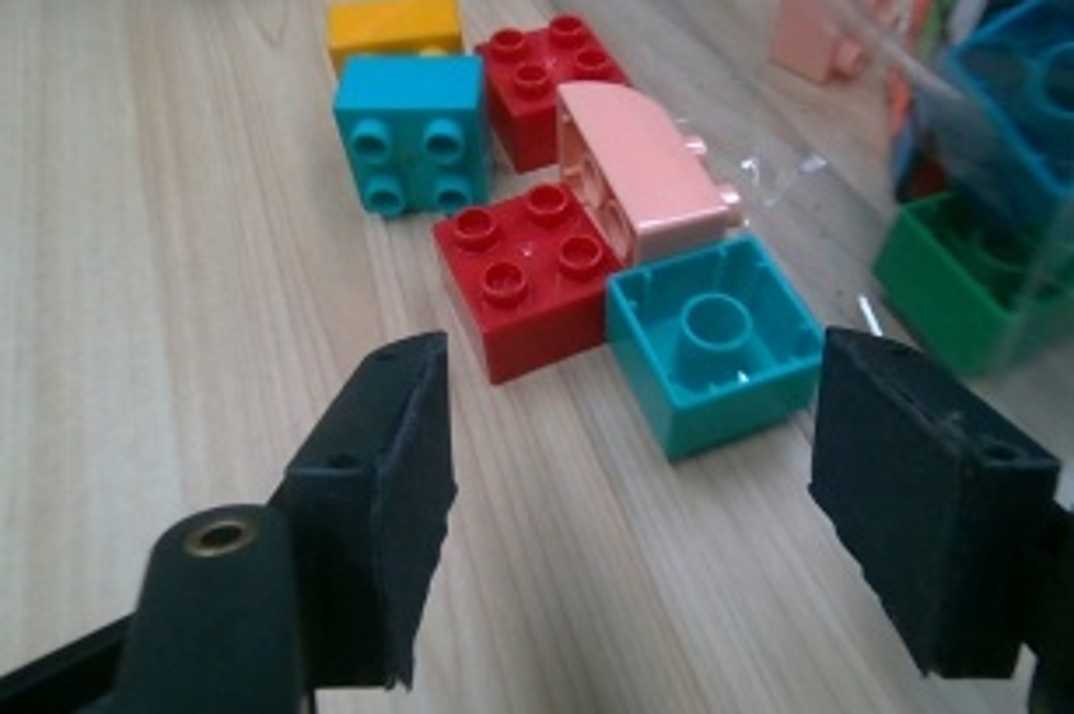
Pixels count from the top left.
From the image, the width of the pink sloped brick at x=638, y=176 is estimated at 2.4 cm.
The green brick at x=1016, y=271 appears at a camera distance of 14.2 cm.
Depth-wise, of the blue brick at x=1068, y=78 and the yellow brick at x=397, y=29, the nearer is the blue brick.
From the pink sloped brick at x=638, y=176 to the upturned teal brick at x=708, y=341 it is 3.5 cm.
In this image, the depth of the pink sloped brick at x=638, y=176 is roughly 14.9 cm.
